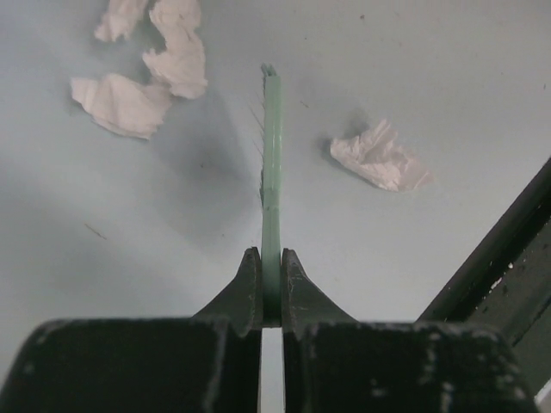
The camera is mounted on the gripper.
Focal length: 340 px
> Please report the distance between the lens and the point at <254, 132>.
33.6 centimetres
> Roughly how far is the point at <77, 229> from the point at <365, 244> in the actual scene?
29.2 centimetres
> Depth of the point at <77, 229> from the viewer?
33.0 centimetres
> what is distance of the point at <59, 269> to the camera
33.1 centimetres
> What distance is the point at <365, 244> from the camera at?
35.2 centimetres
> At what distance from the camera does the point at <114, 152> appear?
32.8 centimetres
> How far back from the lens is the point at <48, 266>?
33.0 centimetres
